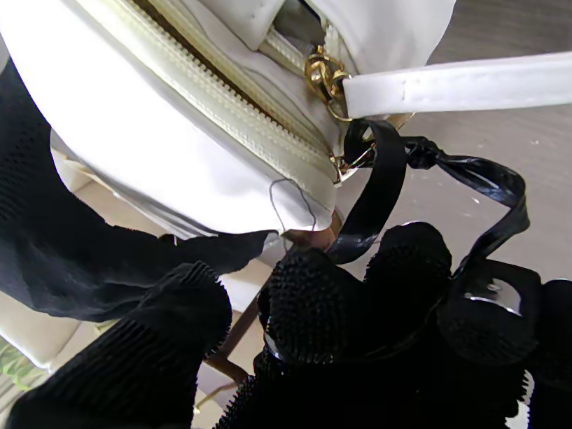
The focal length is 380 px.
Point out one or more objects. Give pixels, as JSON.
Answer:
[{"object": "gold zip slider", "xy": [324, 73]}]

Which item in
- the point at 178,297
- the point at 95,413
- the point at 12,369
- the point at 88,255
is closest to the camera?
the point at 95,413

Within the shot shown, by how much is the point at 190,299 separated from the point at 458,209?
196 millimetres

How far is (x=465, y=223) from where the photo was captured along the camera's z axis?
0.235m

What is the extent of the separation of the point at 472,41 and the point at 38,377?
0.759 metres

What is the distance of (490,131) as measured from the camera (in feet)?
0.562

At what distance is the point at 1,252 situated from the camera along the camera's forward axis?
0.178 m

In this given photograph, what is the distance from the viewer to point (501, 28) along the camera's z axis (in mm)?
136

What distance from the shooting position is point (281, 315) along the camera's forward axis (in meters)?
0.074

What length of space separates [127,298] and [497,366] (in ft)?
0.545

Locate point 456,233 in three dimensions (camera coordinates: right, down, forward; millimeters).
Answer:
(116, 13, 248)

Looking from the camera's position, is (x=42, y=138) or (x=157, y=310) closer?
(x=157, y=310)

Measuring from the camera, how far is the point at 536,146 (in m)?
0.161

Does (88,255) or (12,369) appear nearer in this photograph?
(88,255)

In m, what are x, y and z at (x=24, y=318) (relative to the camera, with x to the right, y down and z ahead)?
(-0.445, 0.180, 0.701)

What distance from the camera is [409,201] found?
255 millimetres

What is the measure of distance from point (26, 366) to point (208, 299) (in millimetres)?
742

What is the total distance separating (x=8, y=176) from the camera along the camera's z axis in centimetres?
17.7
